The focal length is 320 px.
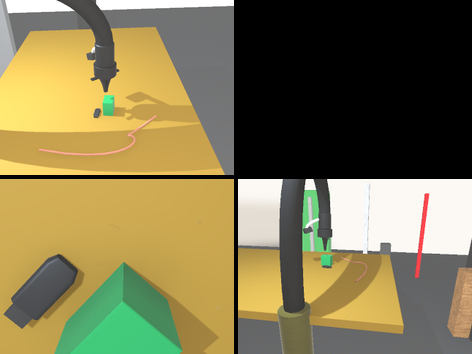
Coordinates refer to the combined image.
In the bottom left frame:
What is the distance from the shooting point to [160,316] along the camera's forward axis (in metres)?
0.155

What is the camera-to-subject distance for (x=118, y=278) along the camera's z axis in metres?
0.166

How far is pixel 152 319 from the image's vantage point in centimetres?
14.3

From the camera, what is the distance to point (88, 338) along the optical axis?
0.456 feet

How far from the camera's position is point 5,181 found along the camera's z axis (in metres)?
0.173
